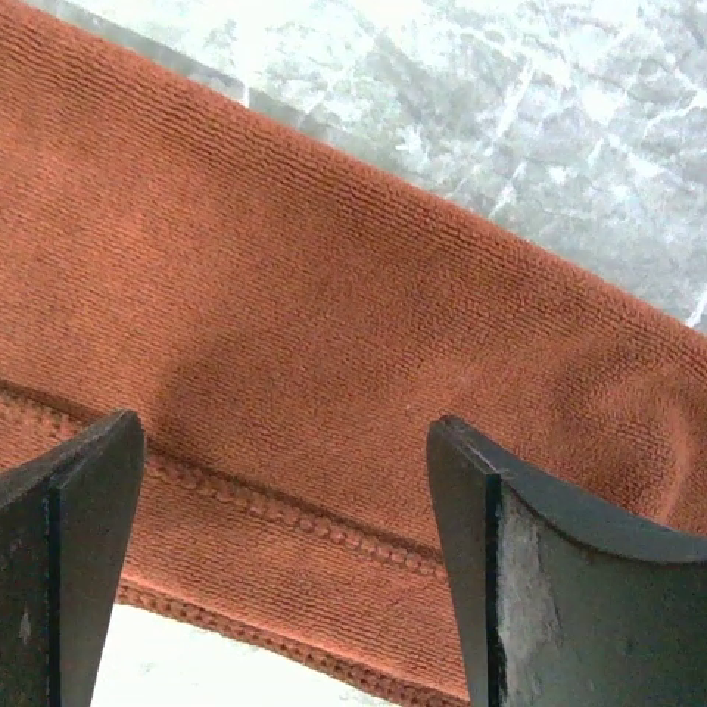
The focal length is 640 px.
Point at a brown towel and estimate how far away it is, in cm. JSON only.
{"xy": [9, 242], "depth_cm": 15.5}
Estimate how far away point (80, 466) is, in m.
0.108
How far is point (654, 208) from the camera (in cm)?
16.4
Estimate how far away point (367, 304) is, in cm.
16.0
